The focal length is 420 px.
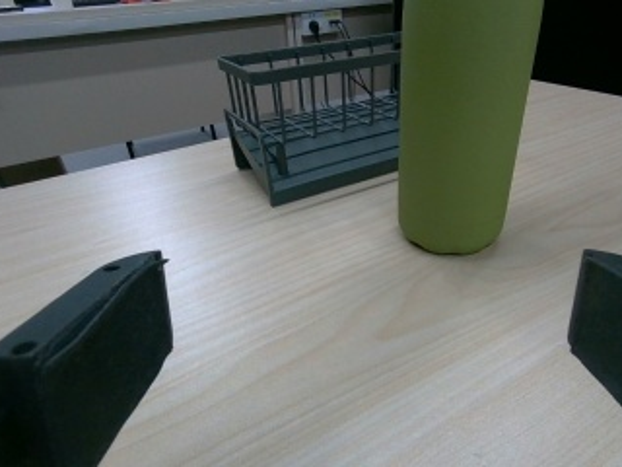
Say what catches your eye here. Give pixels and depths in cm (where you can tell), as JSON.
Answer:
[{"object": "basket", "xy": [313, 125]}, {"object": "bottle", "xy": [463, 125], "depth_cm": 21.7}]

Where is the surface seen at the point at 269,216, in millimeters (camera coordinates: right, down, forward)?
(-32, -13, 329)

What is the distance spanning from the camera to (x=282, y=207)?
1.116ft

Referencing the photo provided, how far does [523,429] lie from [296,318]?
0.389 feet

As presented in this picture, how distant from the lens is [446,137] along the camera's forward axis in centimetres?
22.4

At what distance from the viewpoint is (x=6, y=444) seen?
0.192 feet

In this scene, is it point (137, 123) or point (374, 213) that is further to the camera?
point (137, 123)

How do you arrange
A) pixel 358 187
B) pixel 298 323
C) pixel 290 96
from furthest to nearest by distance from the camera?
pixel 290 96
pixel 358 187
pixel 298 323

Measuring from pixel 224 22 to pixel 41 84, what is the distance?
1.996 feet

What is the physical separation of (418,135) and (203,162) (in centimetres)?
27.0

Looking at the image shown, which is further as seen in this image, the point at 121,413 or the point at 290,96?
the point at 290,96

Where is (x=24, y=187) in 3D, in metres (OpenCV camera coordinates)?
(-0.274, -0.044, 0.419)

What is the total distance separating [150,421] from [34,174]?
1.857m

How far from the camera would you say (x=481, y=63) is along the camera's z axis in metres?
0.199

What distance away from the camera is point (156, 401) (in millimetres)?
190

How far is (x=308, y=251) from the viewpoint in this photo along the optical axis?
0.926 ft

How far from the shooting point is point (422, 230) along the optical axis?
26.1 cm

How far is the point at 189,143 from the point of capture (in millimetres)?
2373
